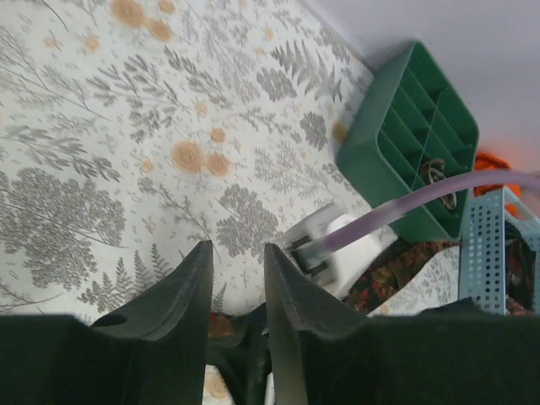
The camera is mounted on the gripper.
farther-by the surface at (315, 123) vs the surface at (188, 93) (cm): 13.4
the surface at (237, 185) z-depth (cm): 45.4
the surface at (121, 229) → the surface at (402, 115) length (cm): 52.3
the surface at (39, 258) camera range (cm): 30.3
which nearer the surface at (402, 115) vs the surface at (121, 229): surface at (121, 229)
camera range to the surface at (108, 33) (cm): 38.8
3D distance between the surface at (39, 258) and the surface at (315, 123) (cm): 41.9
